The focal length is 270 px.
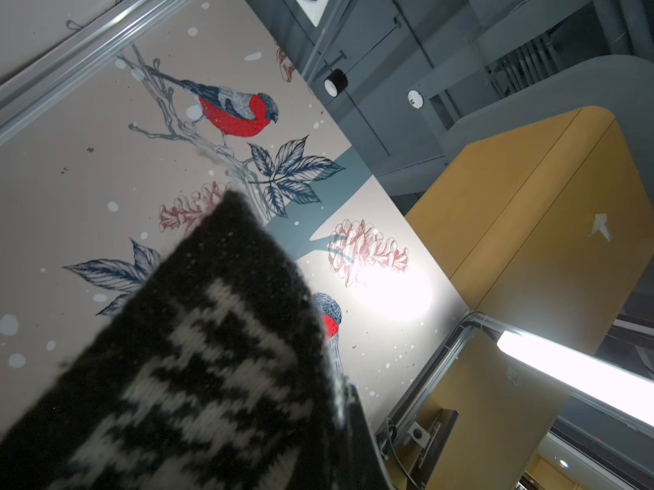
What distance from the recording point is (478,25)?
1607 millimetres

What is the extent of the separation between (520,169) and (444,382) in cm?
92.8

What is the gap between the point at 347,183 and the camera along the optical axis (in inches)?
26.48

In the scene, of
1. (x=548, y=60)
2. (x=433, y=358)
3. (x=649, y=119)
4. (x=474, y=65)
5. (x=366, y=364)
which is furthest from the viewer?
(x=474, y=65)

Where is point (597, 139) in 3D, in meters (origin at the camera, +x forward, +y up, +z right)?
(1.094, 0.407, 1.116)

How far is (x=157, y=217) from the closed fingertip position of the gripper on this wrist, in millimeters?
572

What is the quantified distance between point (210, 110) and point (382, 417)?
0.837m

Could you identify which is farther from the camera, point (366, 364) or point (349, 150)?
point (366, 364)

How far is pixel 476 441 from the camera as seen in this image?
96.9 cm

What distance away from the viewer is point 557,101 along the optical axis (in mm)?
1265

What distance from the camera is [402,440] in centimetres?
75.4

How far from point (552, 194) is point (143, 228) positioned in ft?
4.402

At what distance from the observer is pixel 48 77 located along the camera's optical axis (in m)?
0.460

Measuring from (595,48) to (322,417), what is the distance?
195.4cm

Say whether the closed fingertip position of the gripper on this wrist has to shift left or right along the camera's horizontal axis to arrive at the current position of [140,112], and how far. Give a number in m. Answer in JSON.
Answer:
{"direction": "left", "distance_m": 0.354}

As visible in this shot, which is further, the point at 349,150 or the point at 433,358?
the point at 433,358

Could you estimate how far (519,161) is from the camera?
124.3cm

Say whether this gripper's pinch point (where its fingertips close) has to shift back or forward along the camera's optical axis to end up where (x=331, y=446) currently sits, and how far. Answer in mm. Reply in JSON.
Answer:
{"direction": "back", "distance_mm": 25}

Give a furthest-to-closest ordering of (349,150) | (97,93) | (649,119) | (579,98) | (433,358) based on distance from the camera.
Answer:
1. (579,98)
2. (649,119)
3. (433,358)
4. (349,150)
5. (97,93)

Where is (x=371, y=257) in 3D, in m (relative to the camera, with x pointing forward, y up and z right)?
(0.715, -0.029, 0.116)

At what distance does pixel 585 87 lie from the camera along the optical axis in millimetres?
1148

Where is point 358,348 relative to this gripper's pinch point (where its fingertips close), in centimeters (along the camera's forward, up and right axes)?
(63.4, -20.5, 8.1)

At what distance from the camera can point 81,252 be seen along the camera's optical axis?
1.690 feet

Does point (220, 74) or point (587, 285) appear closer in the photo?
point (220, 74)

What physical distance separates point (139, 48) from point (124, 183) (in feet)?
0.774

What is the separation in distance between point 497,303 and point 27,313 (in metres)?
1.237

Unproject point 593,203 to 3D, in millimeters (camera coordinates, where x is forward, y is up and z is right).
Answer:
(1106, 162, 1105)
